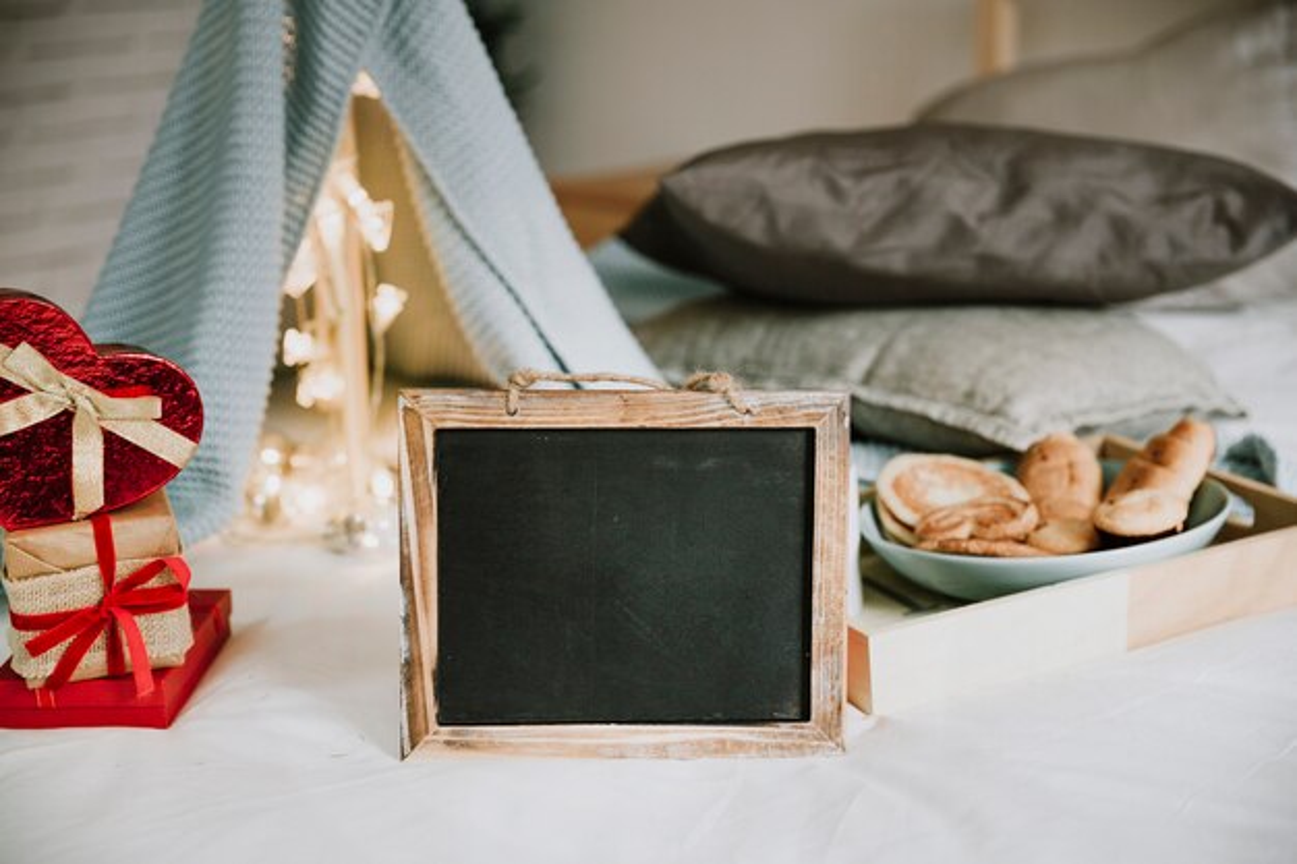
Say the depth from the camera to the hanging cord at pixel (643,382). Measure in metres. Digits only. 1.09
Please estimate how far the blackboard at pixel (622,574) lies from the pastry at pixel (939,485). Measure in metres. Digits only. 0.30
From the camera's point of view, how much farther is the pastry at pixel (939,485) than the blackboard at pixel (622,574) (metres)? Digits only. 0.21
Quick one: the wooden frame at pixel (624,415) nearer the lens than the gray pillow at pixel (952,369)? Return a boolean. true
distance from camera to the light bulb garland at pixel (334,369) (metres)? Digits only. 1.41
